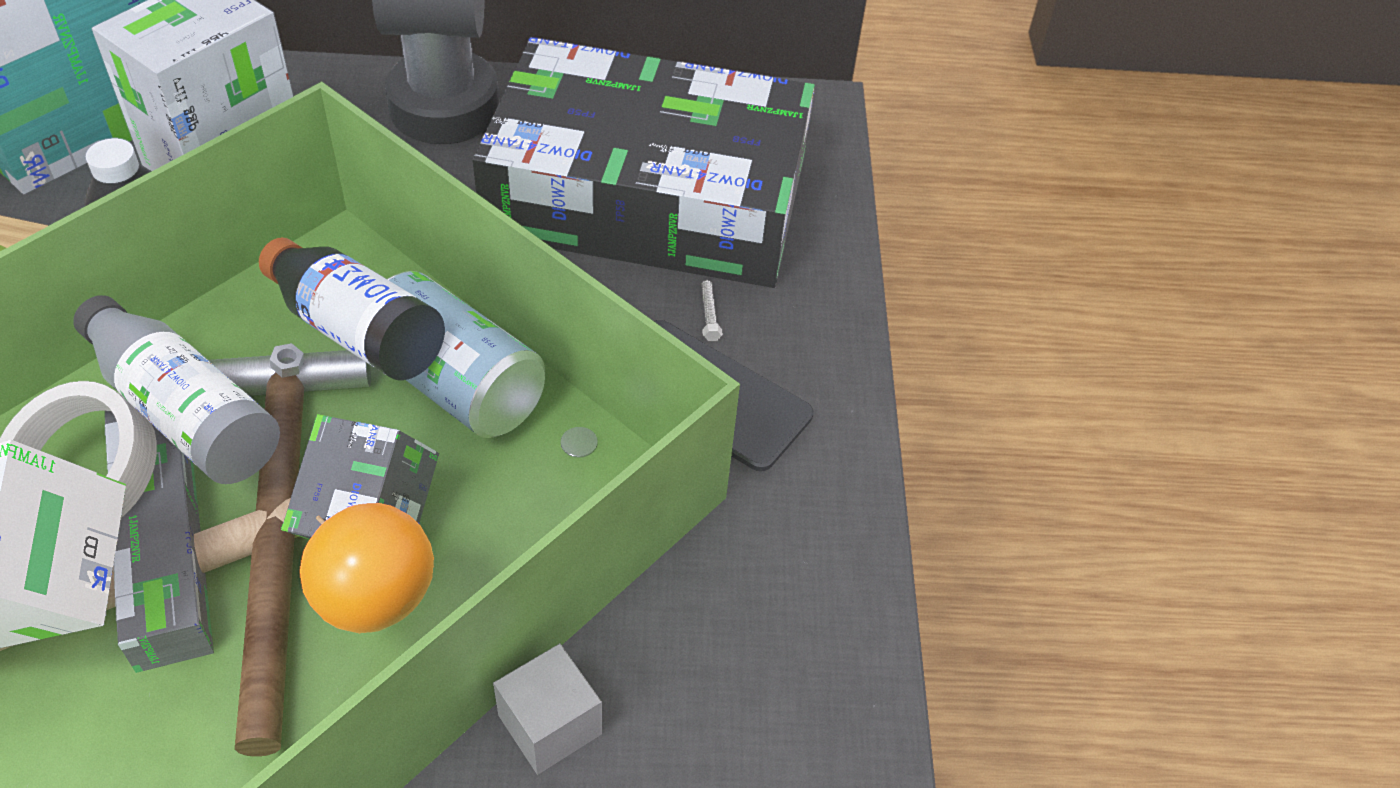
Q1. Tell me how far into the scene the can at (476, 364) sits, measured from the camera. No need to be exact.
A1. approximately 82 centimetres

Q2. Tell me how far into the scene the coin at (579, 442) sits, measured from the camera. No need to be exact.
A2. approximately 87 centimetres

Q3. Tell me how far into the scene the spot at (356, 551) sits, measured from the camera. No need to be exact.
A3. approximately 67 centimetres

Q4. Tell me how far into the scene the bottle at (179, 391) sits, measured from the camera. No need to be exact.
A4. approximately 75 centimetres

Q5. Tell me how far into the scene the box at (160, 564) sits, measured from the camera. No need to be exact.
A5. approximately 76 centimetres

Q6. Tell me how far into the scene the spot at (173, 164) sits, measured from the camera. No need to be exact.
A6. approximately 86 centimetres

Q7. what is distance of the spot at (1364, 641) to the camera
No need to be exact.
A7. approximately 152 centimetres

